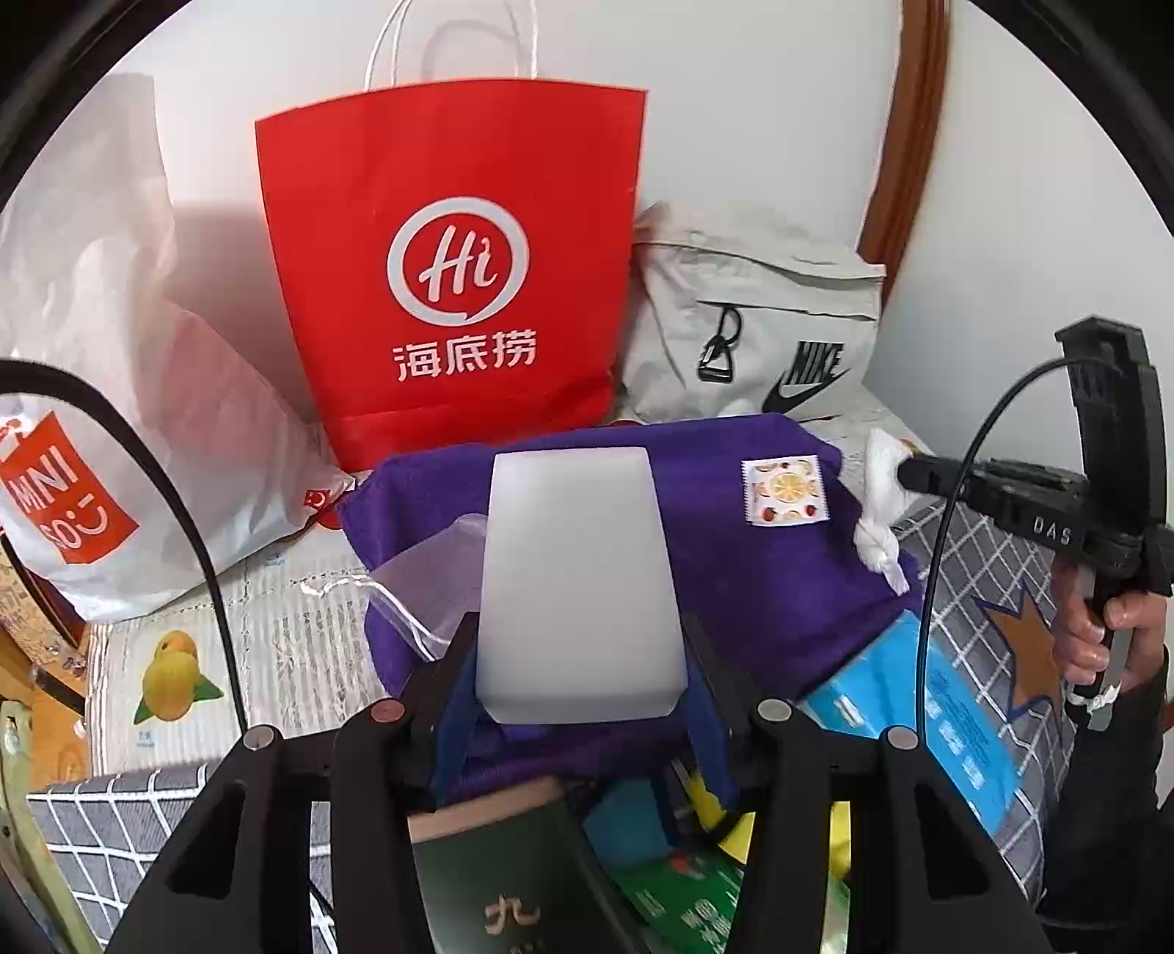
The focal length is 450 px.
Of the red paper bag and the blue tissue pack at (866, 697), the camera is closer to the blue tissue pack.
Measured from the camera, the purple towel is 0.278 meters away.
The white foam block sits 0.106 meters from the camera.
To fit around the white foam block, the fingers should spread 0.049 meters.
